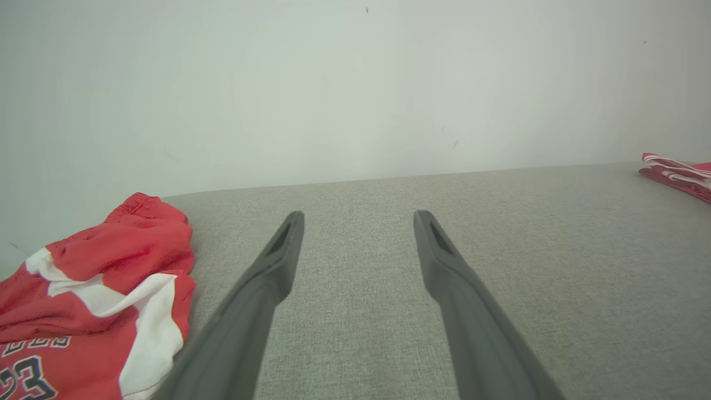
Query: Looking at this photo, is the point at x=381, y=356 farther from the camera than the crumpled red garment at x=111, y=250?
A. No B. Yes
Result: A.
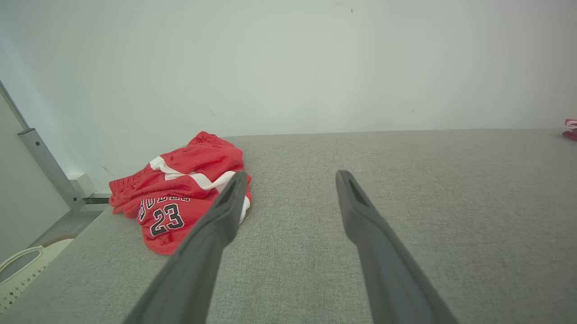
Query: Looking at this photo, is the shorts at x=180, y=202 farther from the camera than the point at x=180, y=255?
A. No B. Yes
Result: B.
